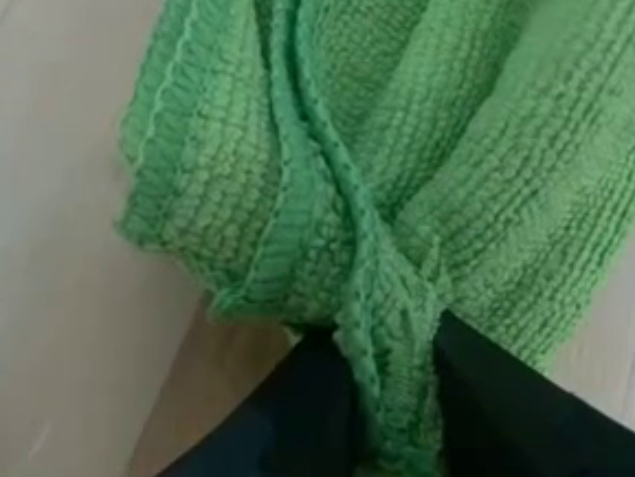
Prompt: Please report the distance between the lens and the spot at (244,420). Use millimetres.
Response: 70 millimetres from the camera.

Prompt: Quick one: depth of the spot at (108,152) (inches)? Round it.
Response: I'd say 4 inches.

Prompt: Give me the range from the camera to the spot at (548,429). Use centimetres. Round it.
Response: About 7 centimetres from the camera.

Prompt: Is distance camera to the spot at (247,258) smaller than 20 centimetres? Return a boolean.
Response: true

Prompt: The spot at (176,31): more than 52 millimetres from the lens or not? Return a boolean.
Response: true

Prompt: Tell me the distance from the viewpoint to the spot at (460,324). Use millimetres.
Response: I'd say 98 millimetres.

